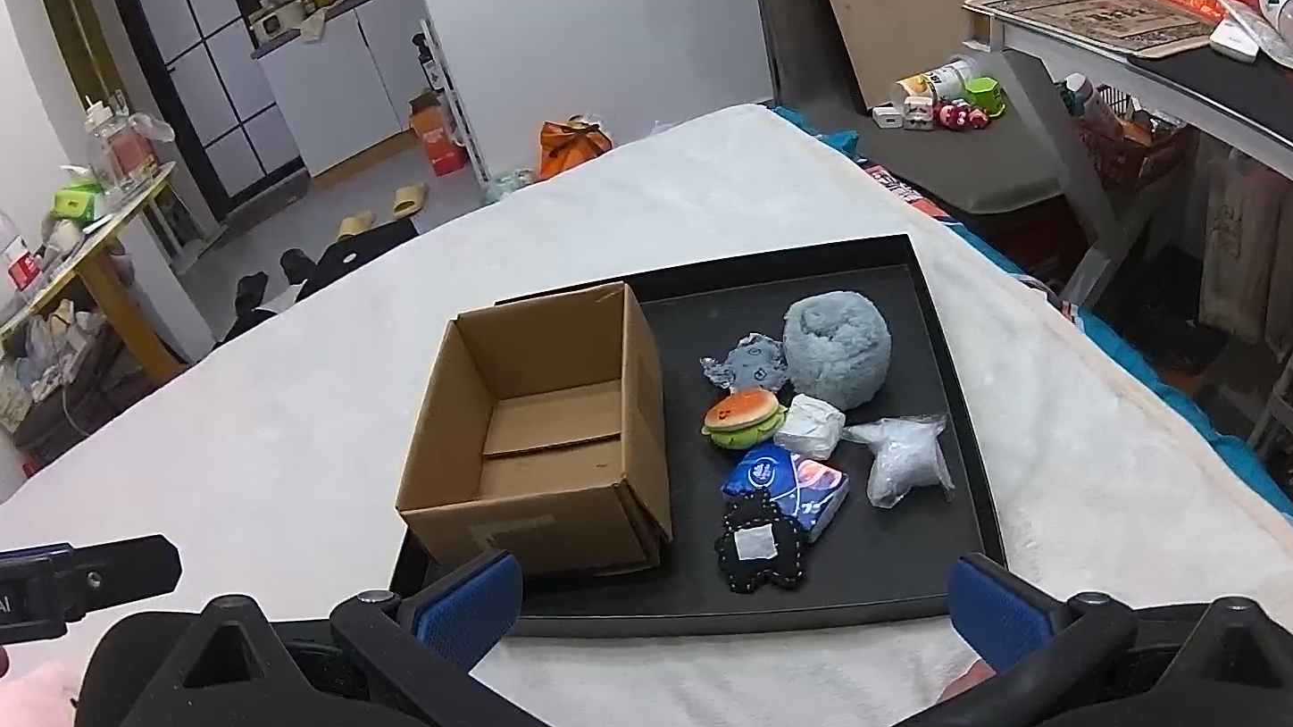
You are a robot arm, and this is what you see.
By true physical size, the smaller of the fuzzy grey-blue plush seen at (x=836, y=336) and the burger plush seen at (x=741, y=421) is the burger plush.
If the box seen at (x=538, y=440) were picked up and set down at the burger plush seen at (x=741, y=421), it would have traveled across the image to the right.
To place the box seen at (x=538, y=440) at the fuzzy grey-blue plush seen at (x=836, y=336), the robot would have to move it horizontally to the right in the image.
